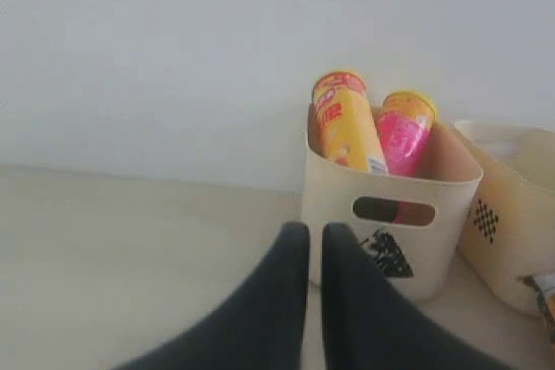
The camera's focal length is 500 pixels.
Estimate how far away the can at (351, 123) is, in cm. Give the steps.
Physical size ≈ 6.2 cm
Edge pixels: (319, 132), (372, 118)
Size in the image = √((372 - 319)² + (132 - 118)²) = 55 px
Depth = focal length · physical size / size in the image = 500 · 6.2 / 55 = 56.4 cm
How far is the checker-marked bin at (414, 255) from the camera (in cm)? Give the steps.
Physical size ≈ 15.7 cm
Edge pixels: (303, 196), (465, 217)
Size in the image = √((465 - 303)² + (217 - 196)²) = 163 px
Depth = focal length · physical size / size in the image = 500 · 15.7 / 163 = 48.2 cm
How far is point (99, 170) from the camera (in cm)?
68.0
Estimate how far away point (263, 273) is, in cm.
8.9
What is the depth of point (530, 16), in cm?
62.4
